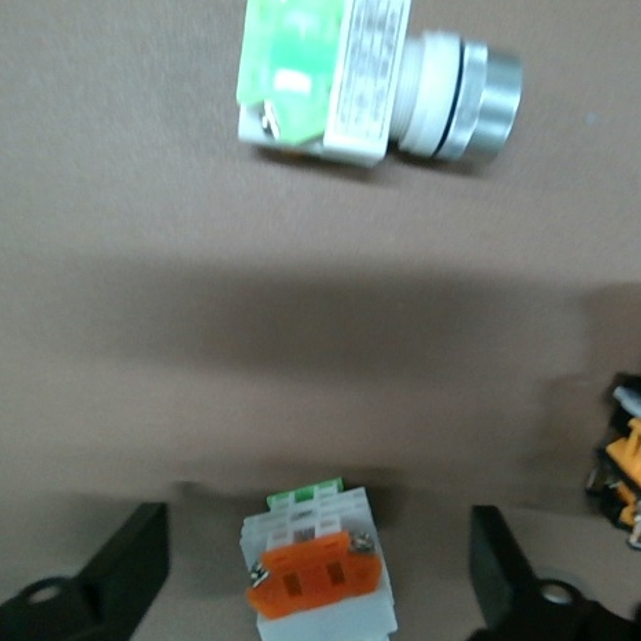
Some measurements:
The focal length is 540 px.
the orange-faced grey button at (315, 570) distance from fingertips:
22 mm
